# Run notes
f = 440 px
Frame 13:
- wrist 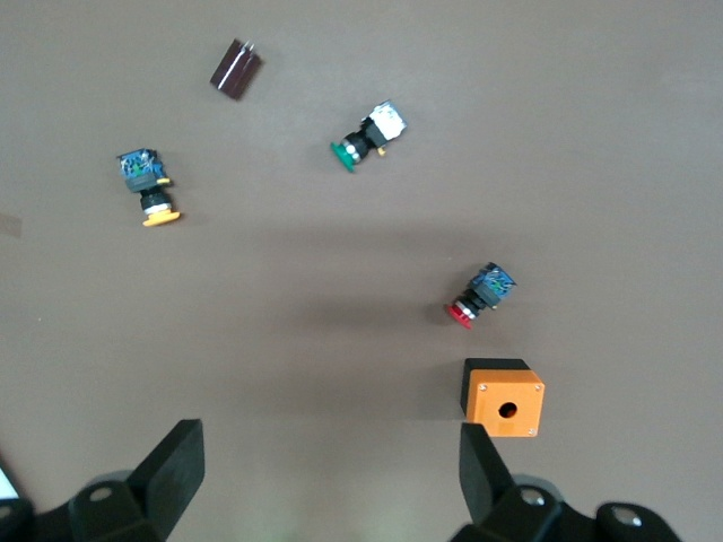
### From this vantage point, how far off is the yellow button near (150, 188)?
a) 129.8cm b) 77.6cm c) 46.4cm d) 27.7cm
c

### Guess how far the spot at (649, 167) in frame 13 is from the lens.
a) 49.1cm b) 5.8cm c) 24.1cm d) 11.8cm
a

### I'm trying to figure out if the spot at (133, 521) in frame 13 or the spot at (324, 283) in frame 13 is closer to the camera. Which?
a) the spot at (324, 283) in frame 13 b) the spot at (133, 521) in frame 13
b

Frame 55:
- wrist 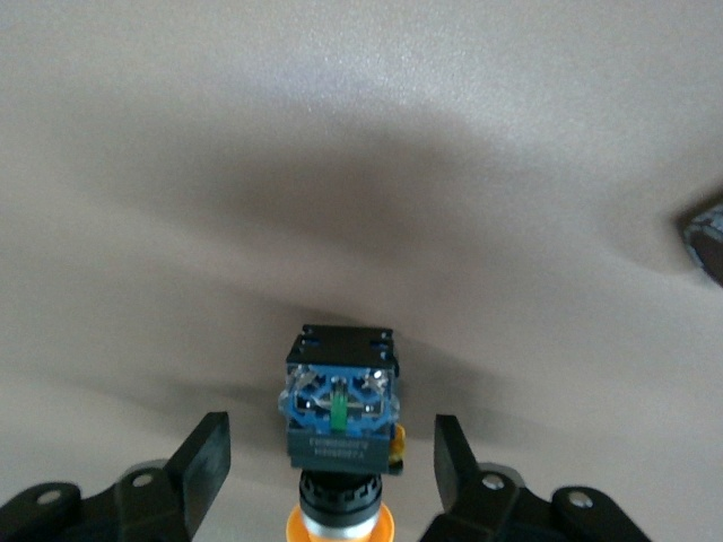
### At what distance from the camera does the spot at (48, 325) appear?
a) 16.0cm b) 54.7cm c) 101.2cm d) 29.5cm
a

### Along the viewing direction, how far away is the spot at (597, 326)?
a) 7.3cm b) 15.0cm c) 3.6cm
b

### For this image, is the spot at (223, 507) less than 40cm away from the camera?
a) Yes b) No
a

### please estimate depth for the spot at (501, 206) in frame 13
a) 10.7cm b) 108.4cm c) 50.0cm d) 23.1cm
c

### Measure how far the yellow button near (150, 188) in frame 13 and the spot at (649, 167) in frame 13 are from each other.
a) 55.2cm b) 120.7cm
a

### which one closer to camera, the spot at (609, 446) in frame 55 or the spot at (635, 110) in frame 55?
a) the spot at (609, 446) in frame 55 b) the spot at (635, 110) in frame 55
b

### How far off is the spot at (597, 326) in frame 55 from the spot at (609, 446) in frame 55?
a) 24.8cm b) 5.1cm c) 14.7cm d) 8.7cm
b

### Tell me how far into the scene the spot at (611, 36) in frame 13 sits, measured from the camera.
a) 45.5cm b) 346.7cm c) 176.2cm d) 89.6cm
a

